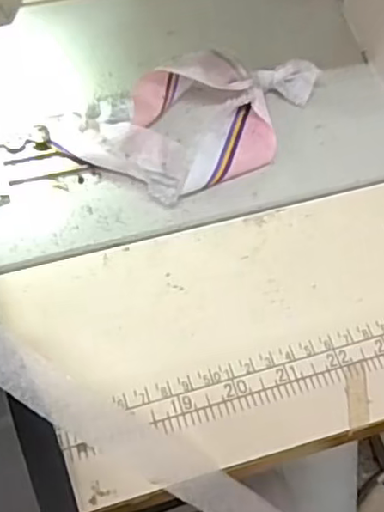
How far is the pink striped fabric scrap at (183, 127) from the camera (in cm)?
33.2
